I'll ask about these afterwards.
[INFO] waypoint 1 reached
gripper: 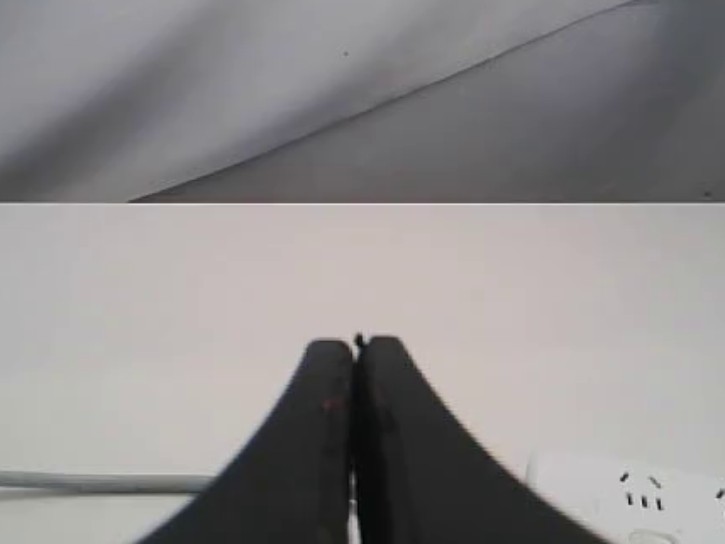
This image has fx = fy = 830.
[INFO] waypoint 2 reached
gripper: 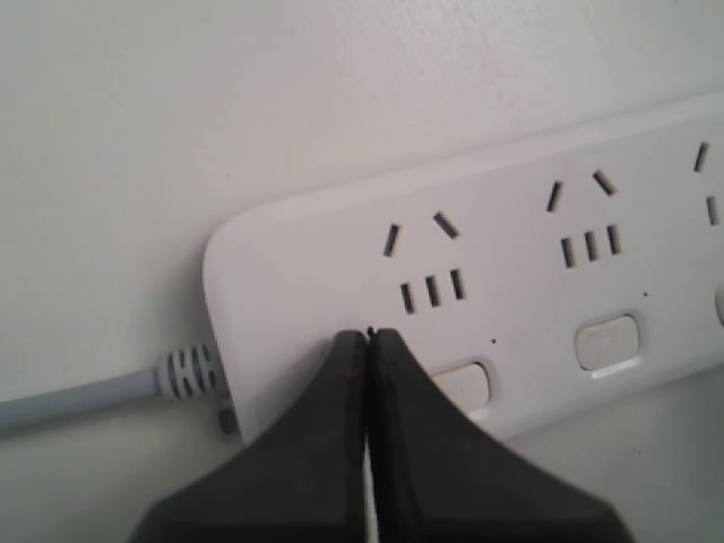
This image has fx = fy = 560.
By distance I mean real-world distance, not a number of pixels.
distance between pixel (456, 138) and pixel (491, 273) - 4.2 centimeters
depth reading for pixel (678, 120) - 14.4 centimeters
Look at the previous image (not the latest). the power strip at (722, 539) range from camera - 36.3 centimeters
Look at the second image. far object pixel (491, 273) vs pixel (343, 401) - pixel (491, 273)
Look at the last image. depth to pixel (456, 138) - 15.4 centimeters
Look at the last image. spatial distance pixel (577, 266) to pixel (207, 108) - 10.0 centimeters
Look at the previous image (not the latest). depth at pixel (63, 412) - 43.8 centimeters
